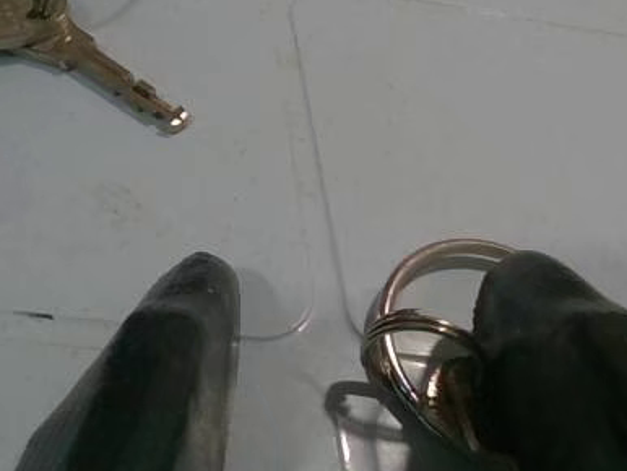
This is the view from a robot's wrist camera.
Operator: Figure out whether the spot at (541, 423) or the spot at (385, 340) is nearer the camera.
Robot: The spot at (541, 423)
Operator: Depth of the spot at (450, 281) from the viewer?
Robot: About 0.121 m
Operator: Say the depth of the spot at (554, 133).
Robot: About 0.154 m
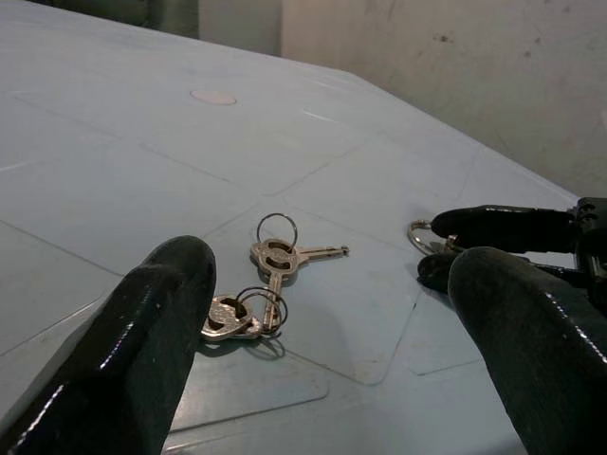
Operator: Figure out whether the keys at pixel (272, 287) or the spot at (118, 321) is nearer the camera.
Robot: The spot at (118, 321)
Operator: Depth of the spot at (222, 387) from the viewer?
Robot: About 0.138 m
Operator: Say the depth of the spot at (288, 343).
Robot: About 0.162 m
